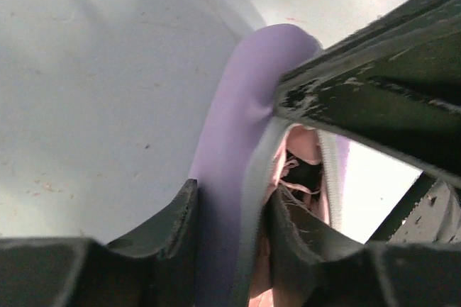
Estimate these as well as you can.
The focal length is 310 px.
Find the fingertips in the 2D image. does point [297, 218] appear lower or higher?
Lower.
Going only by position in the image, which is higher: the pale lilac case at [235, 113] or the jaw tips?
The pale lilac case at [235, 113].
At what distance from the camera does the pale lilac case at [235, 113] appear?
0.130 metres.
